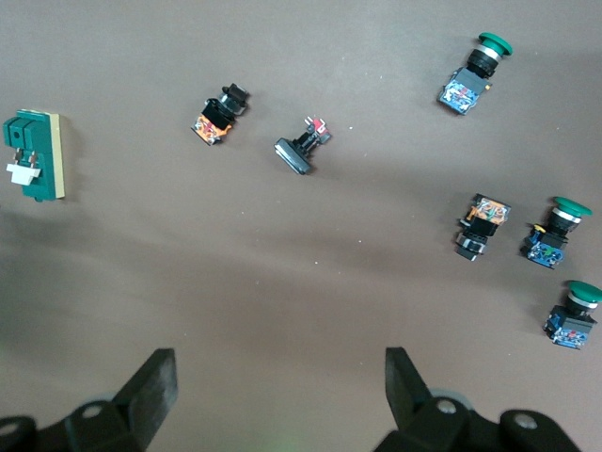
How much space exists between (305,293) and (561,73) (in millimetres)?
399

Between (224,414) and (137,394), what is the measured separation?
1.871ft

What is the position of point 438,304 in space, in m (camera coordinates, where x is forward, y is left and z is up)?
(0.487, -0.181, -0.104)

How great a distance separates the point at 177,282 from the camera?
55.1cm

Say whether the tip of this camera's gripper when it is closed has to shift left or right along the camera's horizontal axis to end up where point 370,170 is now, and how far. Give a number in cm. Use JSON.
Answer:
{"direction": "right", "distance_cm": 9.3}

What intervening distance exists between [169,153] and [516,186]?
0.441 meters

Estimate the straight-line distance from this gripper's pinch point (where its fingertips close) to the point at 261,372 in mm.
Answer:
446

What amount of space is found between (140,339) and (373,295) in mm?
390

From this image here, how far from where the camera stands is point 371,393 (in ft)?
1.798

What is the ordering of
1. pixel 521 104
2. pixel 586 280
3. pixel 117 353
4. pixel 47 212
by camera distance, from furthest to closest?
pixel 117 353, pixel 47 212, pixel 586 280, pixel 521 104

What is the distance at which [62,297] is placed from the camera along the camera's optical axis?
601 mm

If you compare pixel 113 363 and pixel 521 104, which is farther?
pixel 113 363

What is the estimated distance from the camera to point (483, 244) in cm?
42.9

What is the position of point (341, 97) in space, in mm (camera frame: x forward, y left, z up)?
(432, -46, 155)

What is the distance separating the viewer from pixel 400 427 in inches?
4.96

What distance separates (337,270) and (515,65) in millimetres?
318

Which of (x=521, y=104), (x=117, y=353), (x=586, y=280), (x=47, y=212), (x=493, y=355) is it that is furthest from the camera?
(x=117, y=353)

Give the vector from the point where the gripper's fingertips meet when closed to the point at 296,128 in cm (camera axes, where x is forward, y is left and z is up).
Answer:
(28.9, -0.2, 18.3)

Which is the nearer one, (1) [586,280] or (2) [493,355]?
(1) [586,280]

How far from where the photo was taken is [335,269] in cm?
49.9

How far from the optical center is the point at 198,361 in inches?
23.18

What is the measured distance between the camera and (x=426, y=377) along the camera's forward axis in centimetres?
52.3

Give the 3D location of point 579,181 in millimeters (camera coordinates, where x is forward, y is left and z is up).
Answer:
(413, -317, 53)

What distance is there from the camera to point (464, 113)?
1.290 feet

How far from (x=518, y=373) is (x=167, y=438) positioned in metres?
0.594

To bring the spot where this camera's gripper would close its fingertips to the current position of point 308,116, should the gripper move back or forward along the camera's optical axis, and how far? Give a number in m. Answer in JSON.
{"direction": "forward", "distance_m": 0.282}
